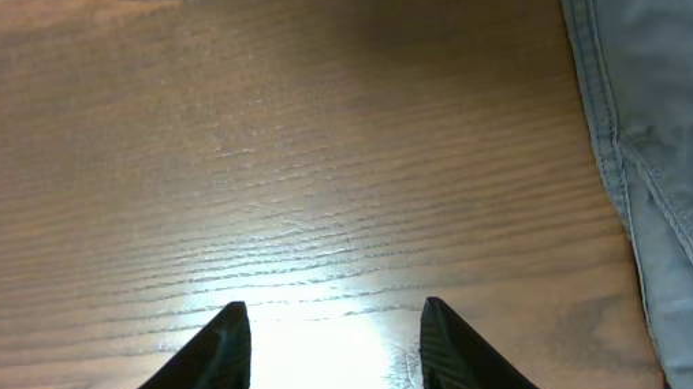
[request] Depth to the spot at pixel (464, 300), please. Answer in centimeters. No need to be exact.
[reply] About 23cm.
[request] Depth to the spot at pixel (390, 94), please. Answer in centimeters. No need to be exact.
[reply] About 21cm.
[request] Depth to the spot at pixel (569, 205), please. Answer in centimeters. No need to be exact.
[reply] About 22cm.
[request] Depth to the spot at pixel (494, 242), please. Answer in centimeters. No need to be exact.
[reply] About 22cm.
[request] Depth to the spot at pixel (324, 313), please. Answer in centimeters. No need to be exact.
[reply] About 23cm.
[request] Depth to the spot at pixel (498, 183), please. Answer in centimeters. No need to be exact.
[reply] About 22cm.
